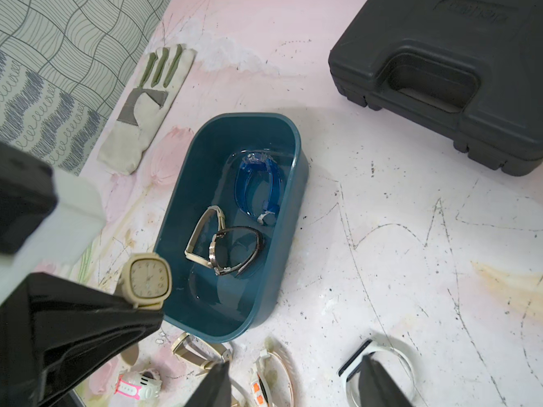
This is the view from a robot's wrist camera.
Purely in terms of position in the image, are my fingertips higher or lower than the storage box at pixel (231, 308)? Lower.
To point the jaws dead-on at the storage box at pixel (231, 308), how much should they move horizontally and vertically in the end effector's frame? 78 millimetres to the left and 158 millimetres down.
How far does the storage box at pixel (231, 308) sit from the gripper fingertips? Approximately 267 millimetres.
